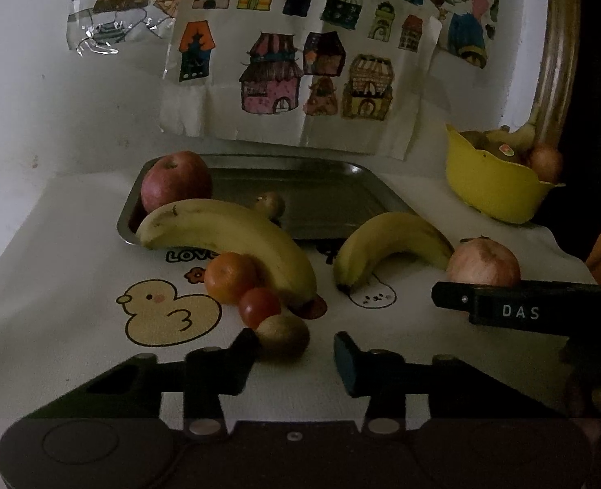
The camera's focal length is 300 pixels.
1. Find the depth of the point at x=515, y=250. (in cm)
Around 34.0 cm
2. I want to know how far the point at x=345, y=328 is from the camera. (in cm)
Around 19.4 cm
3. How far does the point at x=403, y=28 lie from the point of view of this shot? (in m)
Around 0.354 m
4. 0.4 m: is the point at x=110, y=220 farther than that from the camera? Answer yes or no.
No
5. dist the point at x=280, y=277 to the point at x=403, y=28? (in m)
Around 0.415 m
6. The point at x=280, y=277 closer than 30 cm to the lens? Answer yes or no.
Yes
